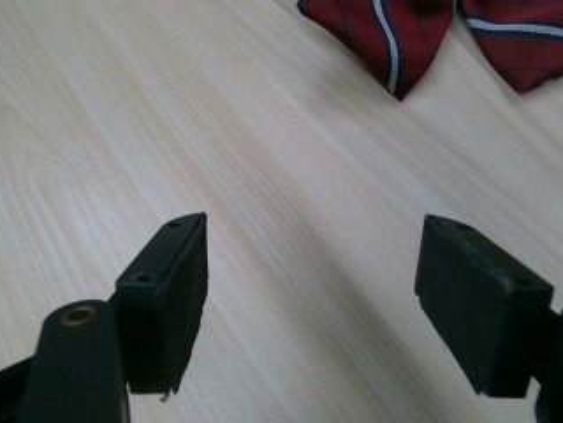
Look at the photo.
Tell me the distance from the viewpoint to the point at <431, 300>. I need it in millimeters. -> 95 millimeters.
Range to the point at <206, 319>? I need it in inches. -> 6.1 inches.
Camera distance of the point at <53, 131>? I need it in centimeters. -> 19.1 centimeters.
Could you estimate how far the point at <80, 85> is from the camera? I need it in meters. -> 0.197 meters.
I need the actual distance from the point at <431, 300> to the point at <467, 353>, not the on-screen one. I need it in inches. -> 0.6 inches.
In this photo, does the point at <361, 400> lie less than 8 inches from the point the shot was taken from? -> Yes.
